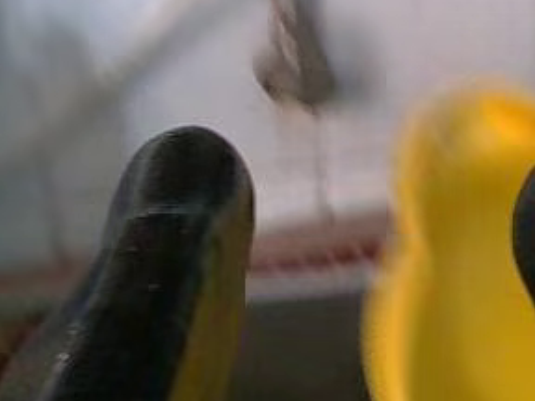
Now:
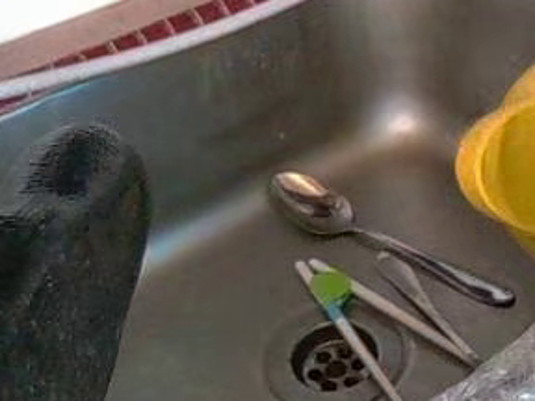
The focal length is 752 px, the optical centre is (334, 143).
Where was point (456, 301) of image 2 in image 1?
out of view
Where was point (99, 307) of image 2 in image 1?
on the gripper
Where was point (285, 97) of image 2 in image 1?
hidden
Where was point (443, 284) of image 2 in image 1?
out of view
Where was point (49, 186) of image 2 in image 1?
on the gripper
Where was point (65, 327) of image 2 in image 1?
on the gripper
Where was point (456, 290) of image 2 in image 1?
out of view
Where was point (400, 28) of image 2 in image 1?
out of view
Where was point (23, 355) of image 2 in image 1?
on the gripper
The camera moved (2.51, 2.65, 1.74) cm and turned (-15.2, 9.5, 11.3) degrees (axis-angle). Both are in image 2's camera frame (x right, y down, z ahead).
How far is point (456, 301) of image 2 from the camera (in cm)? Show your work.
In image 1: out of view, so can't triangulate
Depth ≈ 45.3 cm
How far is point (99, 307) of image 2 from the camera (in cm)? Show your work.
In image 1: it moves with the camera, so can't triangulate
Depth ≈ 8.2 cm
